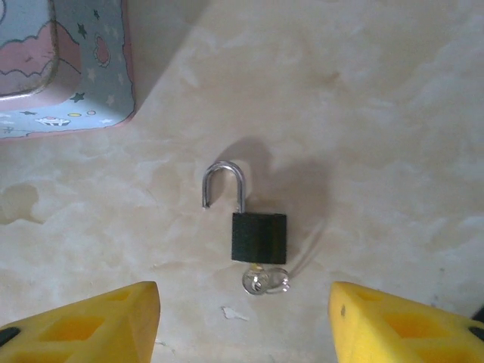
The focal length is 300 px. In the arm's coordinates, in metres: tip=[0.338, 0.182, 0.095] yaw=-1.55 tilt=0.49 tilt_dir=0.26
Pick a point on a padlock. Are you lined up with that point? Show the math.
Padlock: pixel (259, 237)
Where the gripper would land: (259, 251)
Gap right in the image ≈ -0.001 m
Gap up in the image ≈ 0.008 m
Image right, in the arm's axes = (cos(yaw), sin(yaw)) = (cos(-1.55), sin(-1.55)) = (0.021, -1.000)
Image up, in the arm's axes = (-sin(yaw), cos(yaw)) = (1.000, 0.021)
Move = gap right × image right + gap up × image up = -0.001 × (0.021, -1.000) + 0.008 × (1.000, 0.021) = (0.008, 0.001) m
Target = tip + move = (0.338, 0.182) + (0.008, 0.001) = (0.346, 0.183) m
Distance to move = √(0.008² + 0.001²) = 0.008 m
Lined up (within 0.02 m)? 0.008 < 0.02, so yes
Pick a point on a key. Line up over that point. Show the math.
Key: pixel (265, 281)
Where the gripper would land: (259, 251)
Gap right in the image ≈ 0.002 m
Gap up in the image ≈ -0.020 m
Image right, in the arm's axes = (cos(yaw), sin(yaw)) = (cos(-1.55), sin(-1.55)) = (0.021, -1.000)
Image up, in the arm's axes = (-sin(yaw), cos(yaw)) = (1.000, 0.021)
Move = gap right × image right + gap up × image up = 0.002 × (0.021, -1.000) + (-0.020) × (1.000, 0.021) = (-0.020, -0.002) m
Target = tip + move = (0.338, 0.182) + (-0.020, -0.002) = (0.318, 0.180) m
Distance to move = √((-0.020)² + (-0.002)²) = 0.02010 m
Lined up before moving (within 0.02 m)? 0.02010 ≥ 0.02, so no
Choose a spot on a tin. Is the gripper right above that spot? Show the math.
Tin: pixel (60, 68)
Where the gripper would land: (259, 251)
Gap right in the image ≈ -0.076 m
Gap up in the image ≈ 0.085 m
Image right, in the arm's axes = (cos(yaw), sin(yaw)) = (cos(-1.55), sin(-1.55)) = (0.021, -1.000)
Image up, in the arm's axes = (-sin(yaw), cos(yaw)) = (1.000, 0.021)
Move = gap right × image right + gap up × image up = -0.076 × (0.021, -1.000) + 0.085 × (1.000, 0.021) = (0.083, 0.078) m
Target = tip + move = (0.338, 0.182) + (0.083, 0.078) = (0.421, 0.260) m
Distance to move = √(0.083² + 0.078²) = 0.114 m
Lined up (within 0.02 m)? 0.114 ≥ 0.02, so no
